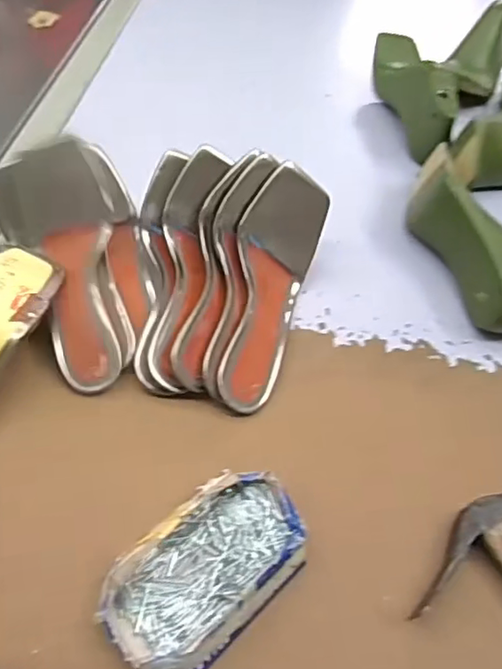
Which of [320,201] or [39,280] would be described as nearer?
[39,280]

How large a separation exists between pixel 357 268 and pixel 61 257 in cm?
26.9

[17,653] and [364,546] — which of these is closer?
[17,653]

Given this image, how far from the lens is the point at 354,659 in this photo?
348mm

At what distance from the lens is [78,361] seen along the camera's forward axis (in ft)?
1.47

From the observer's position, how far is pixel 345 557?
1.244ft

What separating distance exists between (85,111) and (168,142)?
104mm

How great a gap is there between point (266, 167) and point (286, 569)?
324 mm

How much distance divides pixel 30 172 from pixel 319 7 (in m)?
0.63

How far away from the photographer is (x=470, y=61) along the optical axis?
76.1 cm

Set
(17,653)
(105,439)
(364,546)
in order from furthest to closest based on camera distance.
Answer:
(105,439) > (364,546) > (17,653)

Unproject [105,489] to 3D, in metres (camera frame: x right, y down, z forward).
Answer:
(-0.103, 0.110, 0.412)

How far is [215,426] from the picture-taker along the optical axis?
0.44m

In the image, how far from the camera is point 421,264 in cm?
56.5

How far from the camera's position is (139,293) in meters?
0.50

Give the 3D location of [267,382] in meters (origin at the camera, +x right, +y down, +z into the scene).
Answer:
(0.013, 0.037, 0.456)

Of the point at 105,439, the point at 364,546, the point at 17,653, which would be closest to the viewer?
the point at 17,653

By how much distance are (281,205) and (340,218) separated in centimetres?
12.5

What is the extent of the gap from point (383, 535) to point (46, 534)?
0.23m

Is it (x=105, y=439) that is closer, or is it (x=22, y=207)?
(x=105, y=439)

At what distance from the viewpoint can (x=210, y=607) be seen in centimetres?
35.3

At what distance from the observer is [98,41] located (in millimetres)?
793

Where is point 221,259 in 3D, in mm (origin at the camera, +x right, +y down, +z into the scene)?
(-25, -65, 501)
